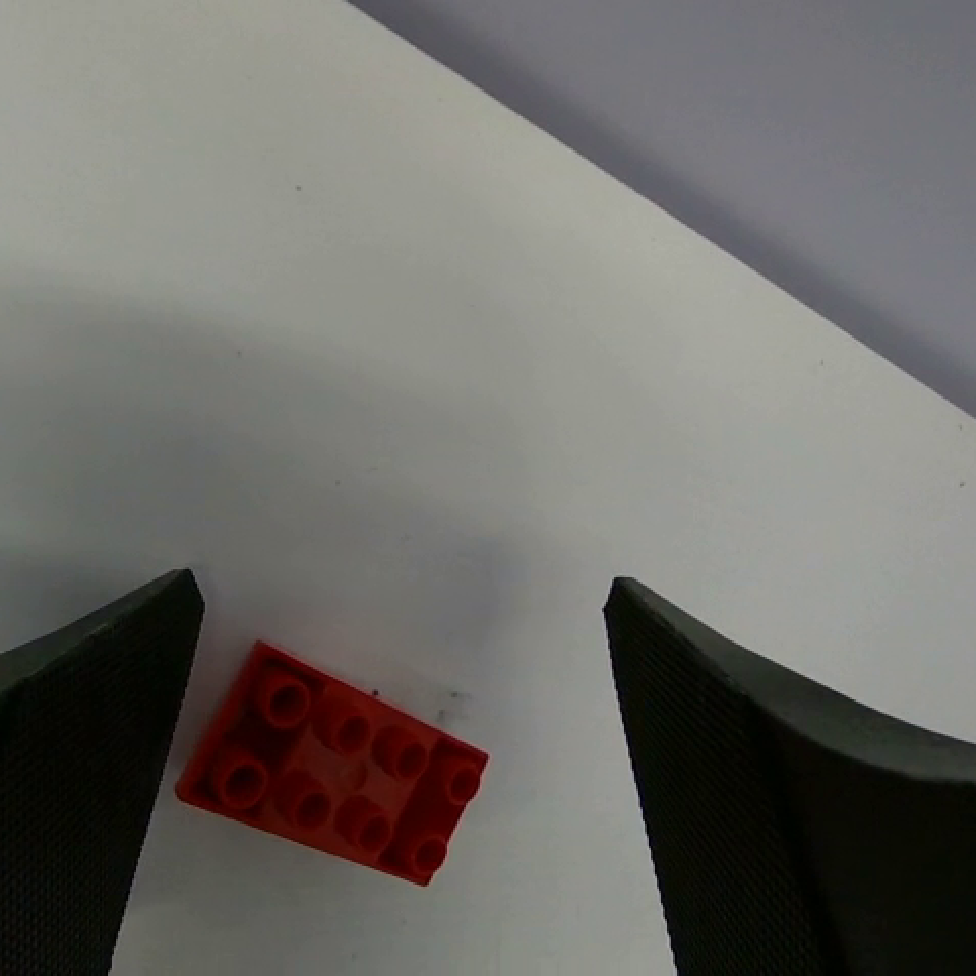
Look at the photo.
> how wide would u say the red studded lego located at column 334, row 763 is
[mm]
32 millimeters
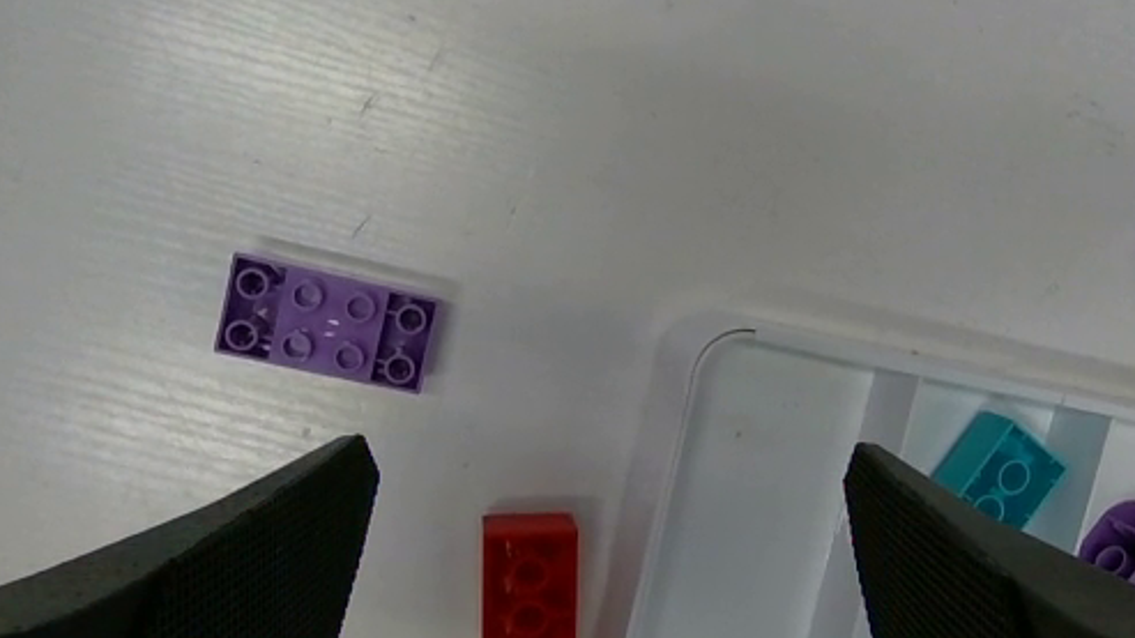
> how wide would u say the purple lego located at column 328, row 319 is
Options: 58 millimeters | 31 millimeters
31 millimeters
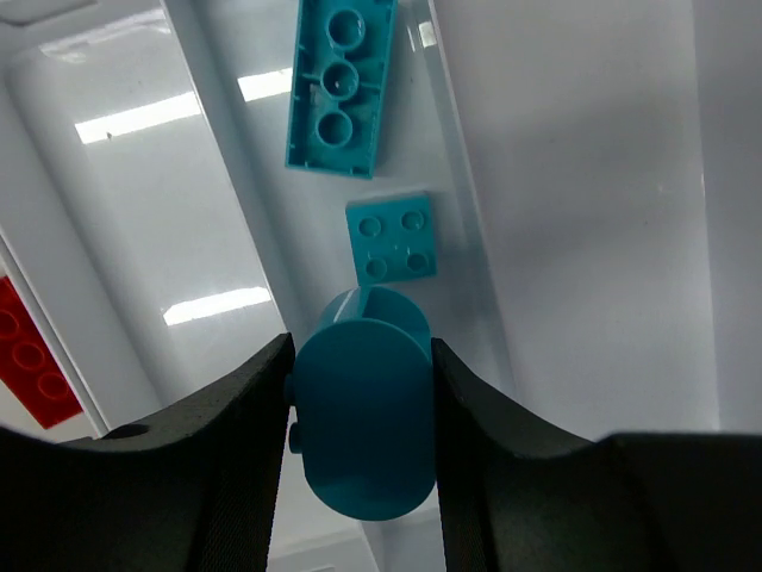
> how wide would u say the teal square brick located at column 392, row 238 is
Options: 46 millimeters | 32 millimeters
32 millimeters
